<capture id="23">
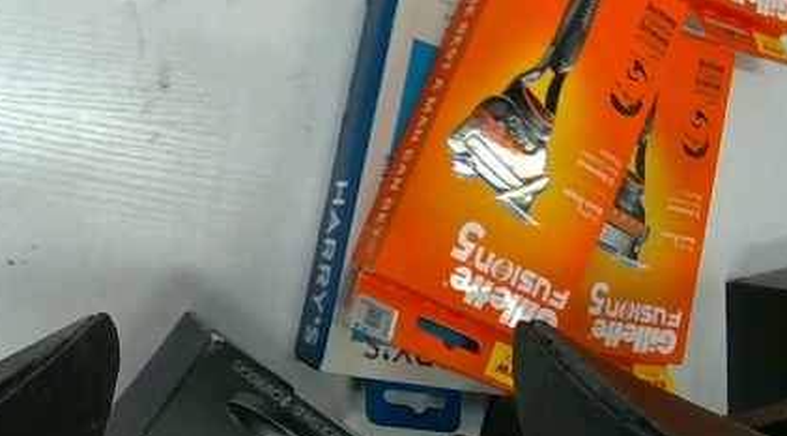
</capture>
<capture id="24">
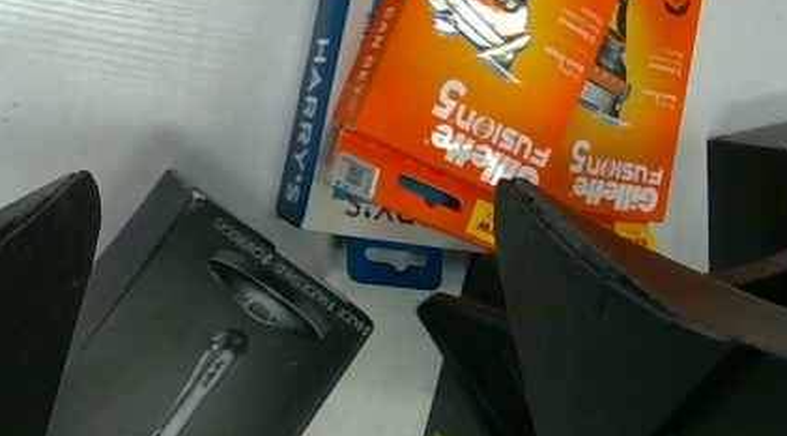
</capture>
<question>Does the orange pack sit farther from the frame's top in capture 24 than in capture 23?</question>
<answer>No.</answer>
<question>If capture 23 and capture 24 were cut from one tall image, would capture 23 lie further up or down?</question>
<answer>Up.</answer>
